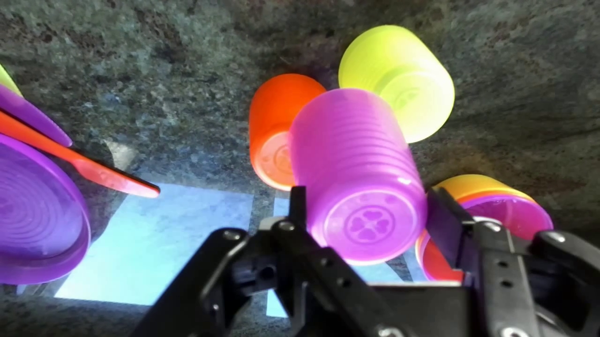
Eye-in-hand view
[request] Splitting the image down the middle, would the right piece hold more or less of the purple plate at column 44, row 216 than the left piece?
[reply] Less
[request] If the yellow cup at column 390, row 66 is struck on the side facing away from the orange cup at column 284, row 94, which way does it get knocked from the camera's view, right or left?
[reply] Left
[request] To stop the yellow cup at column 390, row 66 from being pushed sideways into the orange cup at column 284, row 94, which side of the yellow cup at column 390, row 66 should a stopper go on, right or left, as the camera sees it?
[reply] Left
